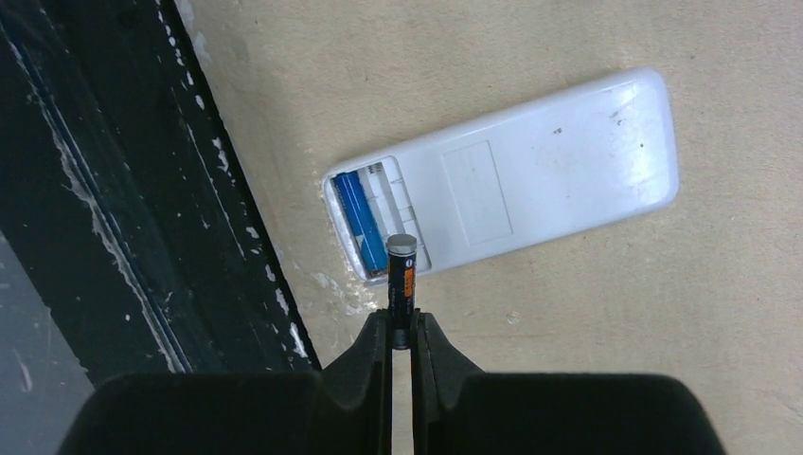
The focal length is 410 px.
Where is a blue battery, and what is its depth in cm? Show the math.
Pixel: (347, 180)
Opposite edges: (343, 173), (380, 271)
Apparent span = sqrt((380 - 343)^2 + (271 - 173)^2) = 105 px
Physical span: about 4.3 cm
Depth = focal length * physical span / apparent span = 410 * 4.3 / 105 = 16.8 cm
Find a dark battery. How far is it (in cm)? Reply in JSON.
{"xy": [402, 242], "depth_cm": 13.5}
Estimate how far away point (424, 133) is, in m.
0.168
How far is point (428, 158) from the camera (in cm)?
15.4
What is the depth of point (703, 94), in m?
0.158
